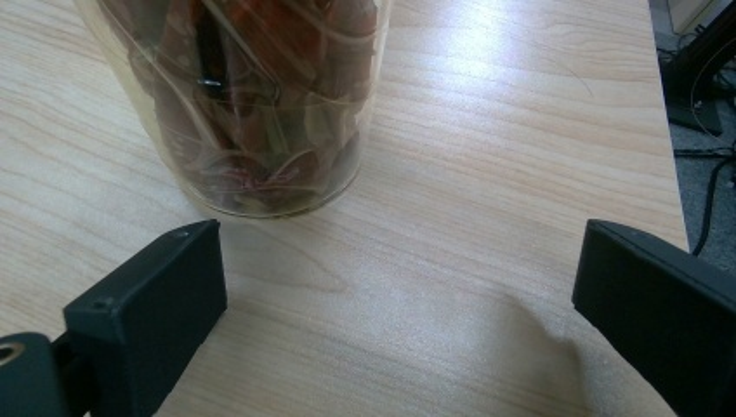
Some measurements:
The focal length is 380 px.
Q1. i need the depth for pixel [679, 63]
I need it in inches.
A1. Its depth is about 41.3 in.

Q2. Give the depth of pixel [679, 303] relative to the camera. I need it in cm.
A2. About 6.3 cm from the camera.

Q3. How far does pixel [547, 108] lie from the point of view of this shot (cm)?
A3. Around 15.0 cm.

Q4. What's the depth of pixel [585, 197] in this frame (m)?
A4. About 0.129 m.

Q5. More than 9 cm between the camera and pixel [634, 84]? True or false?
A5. True.

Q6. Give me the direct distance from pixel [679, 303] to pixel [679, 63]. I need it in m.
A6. roughly 1.350 m

